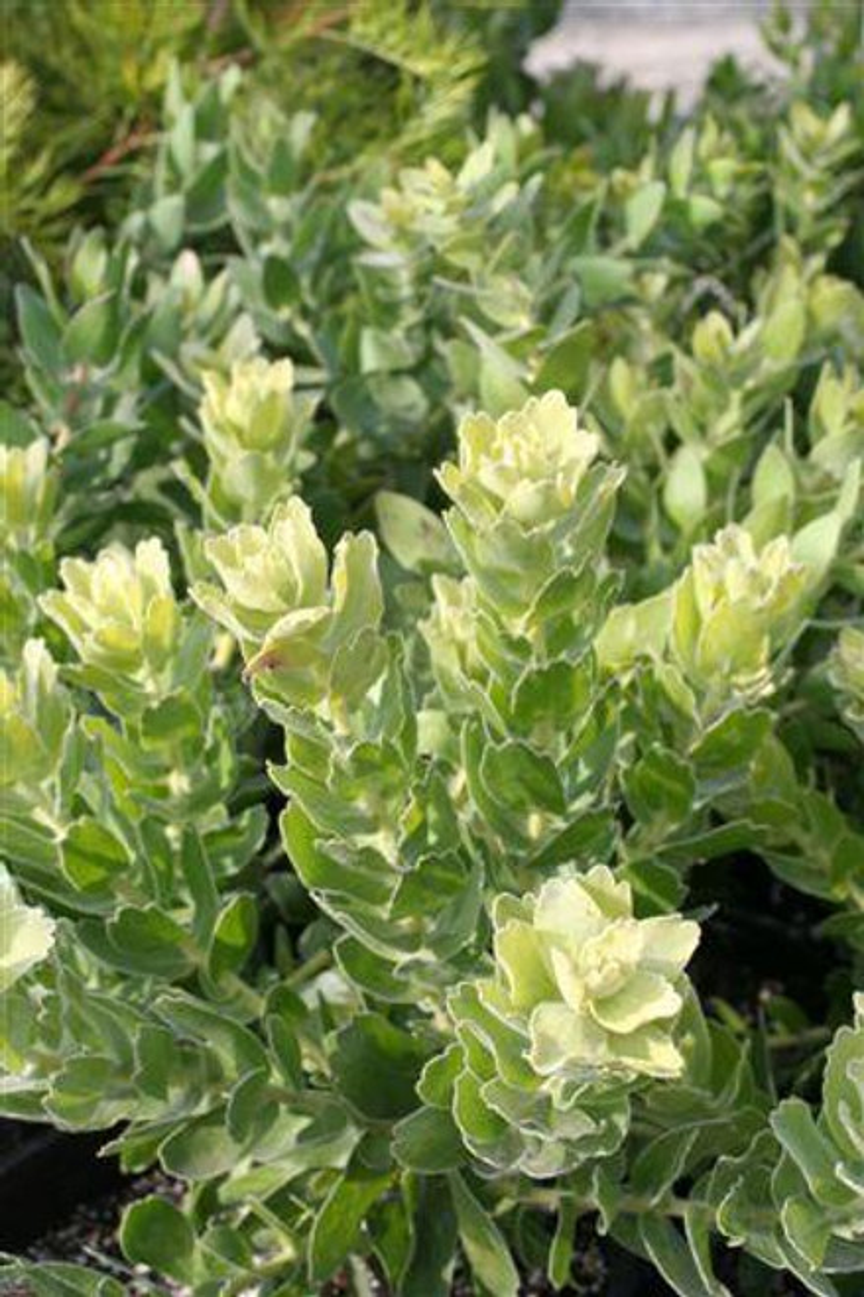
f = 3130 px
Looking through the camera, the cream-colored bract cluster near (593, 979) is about 822 millimetres away.
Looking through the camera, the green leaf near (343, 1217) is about 977 millimetres away.
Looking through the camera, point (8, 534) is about 1081 millimetres away.
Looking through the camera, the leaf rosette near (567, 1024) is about 831 millimetres away.
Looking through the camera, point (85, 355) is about 1207 millimetres away.
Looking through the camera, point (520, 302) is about 1173 millimetres away.
